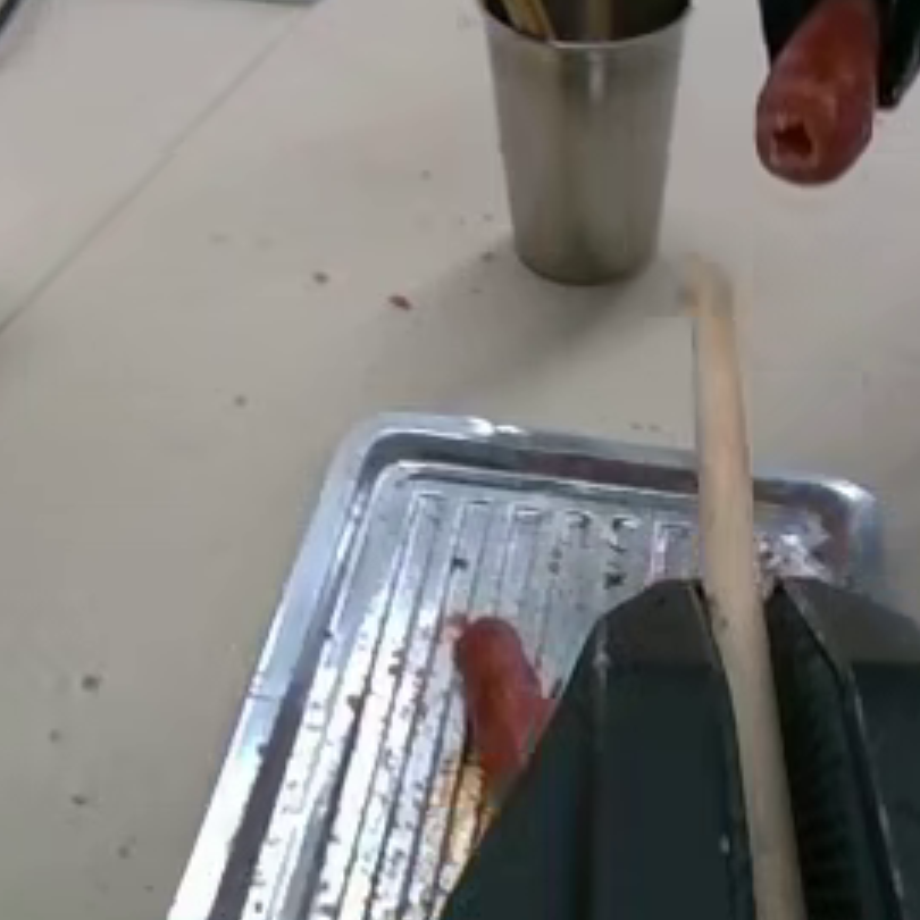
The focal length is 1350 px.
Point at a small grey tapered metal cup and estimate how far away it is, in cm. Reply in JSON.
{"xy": [587, 93], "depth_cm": 35.9}
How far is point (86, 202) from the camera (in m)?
0.44
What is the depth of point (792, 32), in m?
0.21
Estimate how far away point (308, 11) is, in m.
0.53
